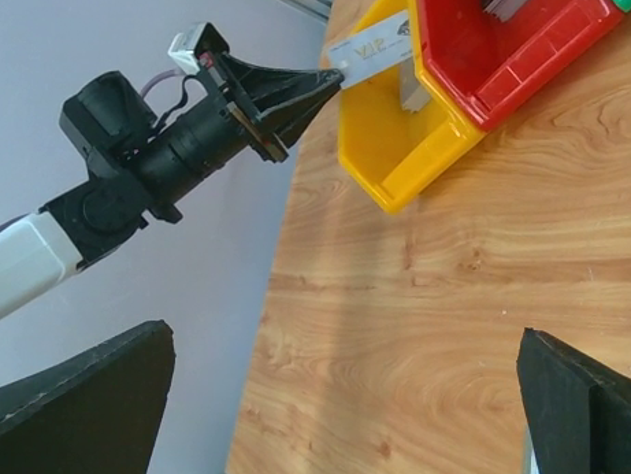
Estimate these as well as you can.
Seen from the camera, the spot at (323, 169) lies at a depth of 74 cm.
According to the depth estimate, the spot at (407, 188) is 49 cm from the camera.
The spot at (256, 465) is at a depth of 68 cm.
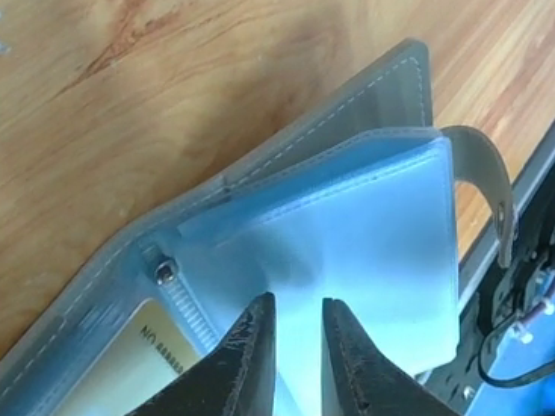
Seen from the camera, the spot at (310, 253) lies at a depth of 14 cm.
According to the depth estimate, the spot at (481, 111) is 29 cm from the camera.
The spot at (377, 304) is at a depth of 16 cm.
